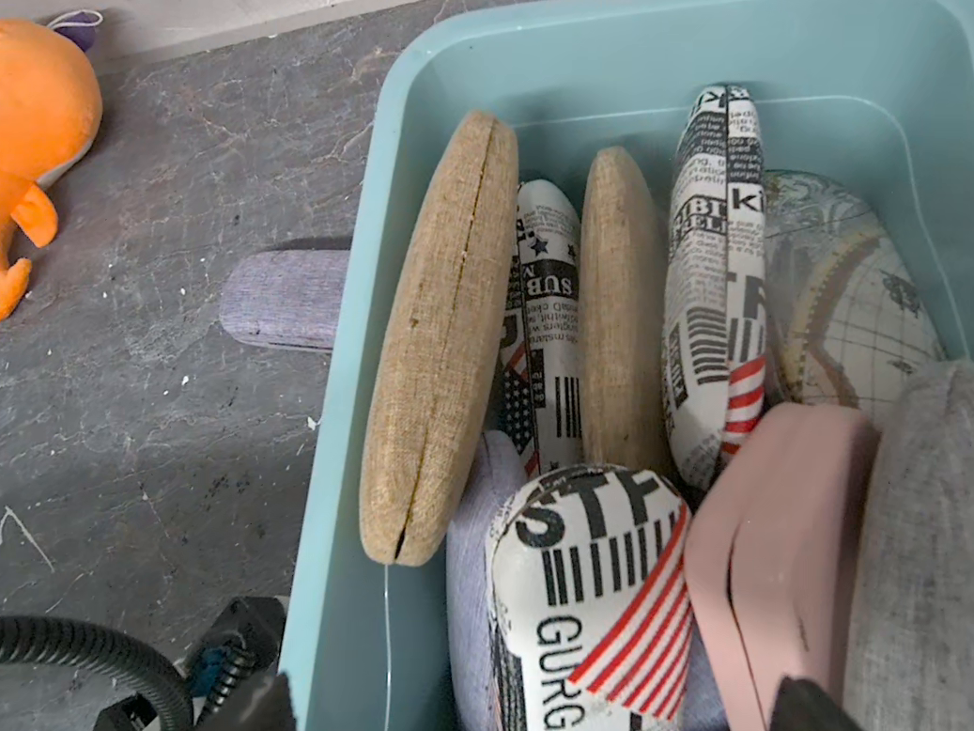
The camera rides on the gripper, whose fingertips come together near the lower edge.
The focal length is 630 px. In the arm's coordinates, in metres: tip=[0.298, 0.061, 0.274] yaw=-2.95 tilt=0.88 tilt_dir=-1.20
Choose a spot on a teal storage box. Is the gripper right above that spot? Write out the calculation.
Teal storage box: at (869, 52)
Going straight down, the gripper lands at: (604, 670)
Gap right in the picture ≈ 0.106 m
Gap up in the picture ≈ 0.205 m
Picture right, in the arm's axes = (cos(yaw), sin(yaw)) = (cos(-2.95), sin(-2.95)) = (-0.982, -0.190)
Picture up, in the arm's axes = (-sin(yaw), cos(yaw)) = (0.190, -0.982)
Move = gap right × picture right + gap up × picture up = 0.106 × (-0.982, -0.190) + 0.205 × (0.190, -0.982) = (-0.065, -0.221) m
Target = tip + move = (0.298, 0.061) + (-0.065, -0.221) = (0.233, -0.160) m
Length of the move = √((-0.065)² + (-0.221)²) = 0.230 m
Lined up (within 0.02 m)? 0.230 ≥ 0.02, so no
